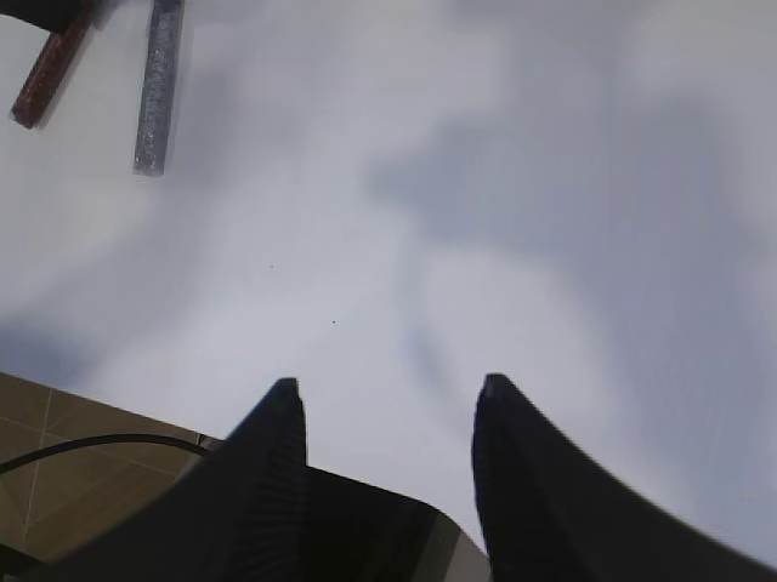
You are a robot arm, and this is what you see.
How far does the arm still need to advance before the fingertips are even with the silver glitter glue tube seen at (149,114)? Counting only the direction the gripper points, the silver glitter glue tube seen at (149,114) is ahead of the jaw tips by 25.8 centimeters.
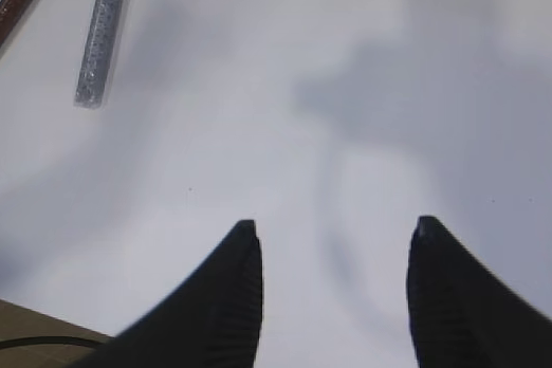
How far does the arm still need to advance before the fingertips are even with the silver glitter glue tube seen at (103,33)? Counting only the direction the gripper points, the silver glitter glue tube seen at (103,33) is ahead of the jaw tips by 25.5 centimeters.
